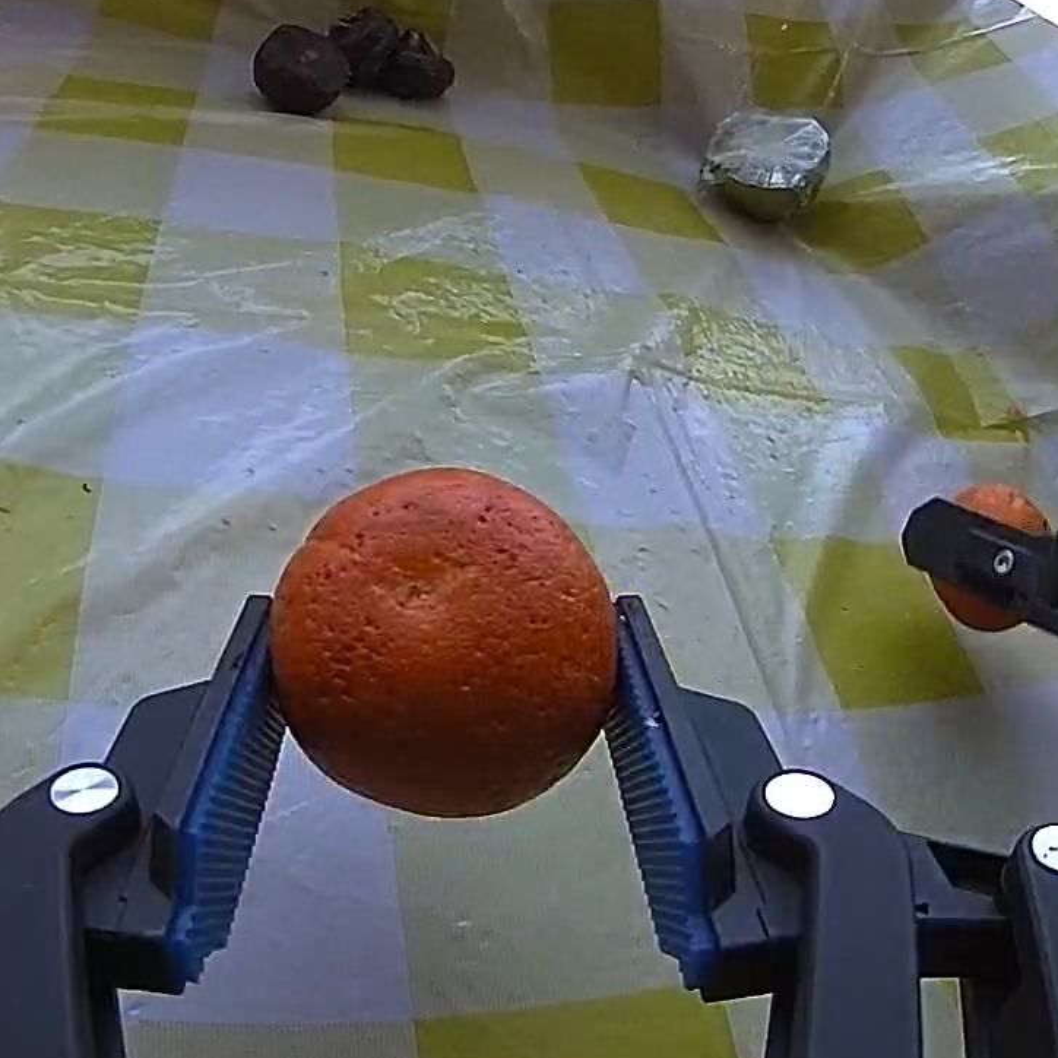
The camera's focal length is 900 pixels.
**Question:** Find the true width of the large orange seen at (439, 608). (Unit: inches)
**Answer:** 1.6 in

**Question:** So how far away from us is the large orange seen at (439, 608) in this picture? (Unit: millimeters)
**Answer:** 103 mm

